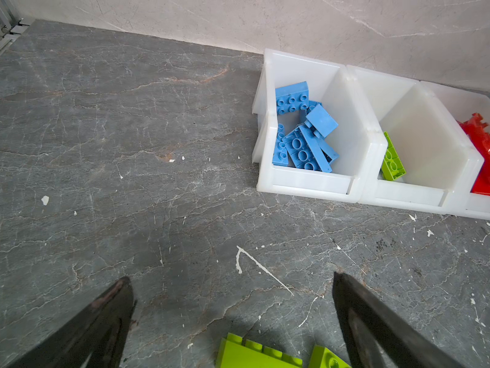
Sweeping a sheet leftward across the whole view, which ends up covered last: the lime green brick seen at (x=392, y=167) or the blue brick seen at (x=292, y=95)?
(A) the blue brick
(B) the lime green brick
(A) the blue brick
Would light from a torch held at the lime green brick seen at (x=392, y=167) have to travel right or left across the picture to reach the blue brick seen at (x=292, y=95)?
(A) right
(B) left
(B) left
